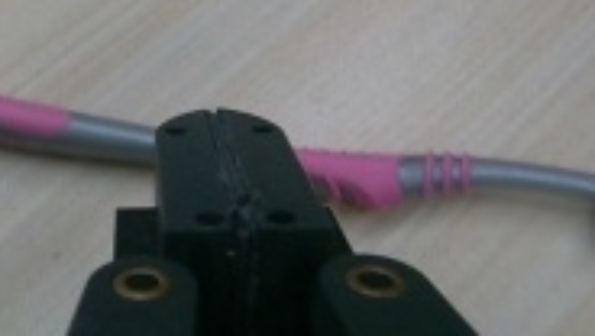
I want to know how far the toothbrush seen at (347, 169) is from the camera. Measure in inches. 5.7 in
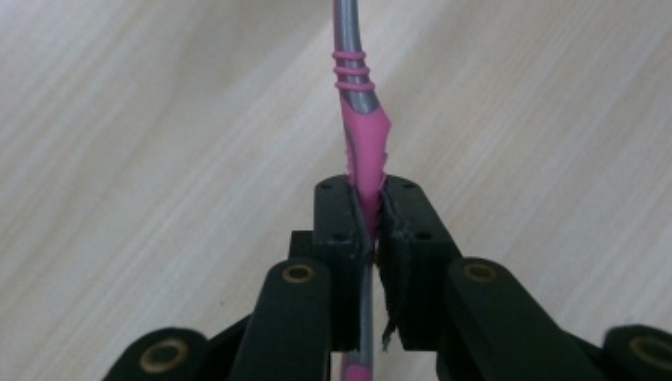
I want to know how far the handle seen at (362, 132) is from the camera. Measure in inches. 3.3 in
